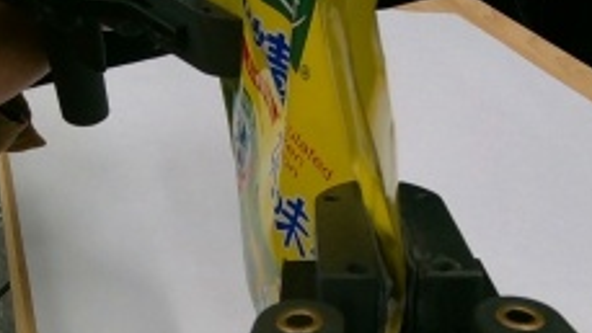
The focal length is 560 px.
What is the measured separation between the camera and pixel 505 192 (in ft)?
1.43

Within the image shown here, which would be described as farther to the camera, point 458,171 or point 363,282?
point 458,171

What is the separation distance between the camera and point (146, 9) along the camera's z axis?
19.9 cm

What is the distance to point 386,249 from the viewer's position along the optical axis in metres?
0.09

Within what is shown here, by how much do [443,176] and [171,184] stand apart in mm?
220

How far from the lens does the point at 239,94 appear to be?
0.637ft

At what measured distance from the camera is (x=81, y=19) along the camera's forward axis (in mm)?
206

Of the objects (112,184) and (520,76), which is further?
(520,76)

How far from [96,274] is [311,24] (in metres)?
0.33

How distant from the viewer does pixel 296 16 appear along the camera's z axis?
11.6 cm

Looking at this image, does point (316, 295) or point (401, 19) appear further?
point (401, 19)

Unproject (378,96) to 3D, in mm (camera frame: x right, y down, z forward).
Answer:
(14, -12, 96)

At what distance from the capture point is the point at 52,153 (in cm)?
49.6

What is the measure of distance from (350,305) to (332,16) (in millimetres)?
50

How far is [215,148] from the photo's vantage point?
494 mm

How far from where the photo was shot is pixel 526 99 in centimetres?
53.2

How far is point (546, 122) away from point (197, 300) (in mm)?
346

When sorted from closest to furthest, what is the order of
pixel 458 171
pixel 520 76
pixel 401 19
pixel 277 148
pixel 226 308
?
pixel 277 148
pixel 226 308
pixel 458 171
pixel 520 76
pixel 401 19

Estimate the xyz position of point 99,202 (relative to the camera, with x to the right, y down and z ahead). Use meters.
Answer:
(-0.153, 0.029, 0.448)

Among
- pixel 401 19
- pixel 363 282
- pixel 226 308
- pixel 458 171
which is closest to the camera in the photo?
pixel 363 282

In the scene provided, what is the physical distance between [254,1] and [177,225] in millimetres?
308

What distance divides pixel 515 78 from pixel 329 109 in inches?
19.73

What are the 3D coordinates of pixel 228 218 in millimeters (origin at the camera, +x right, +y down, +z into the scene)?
(-50, 40, 430)
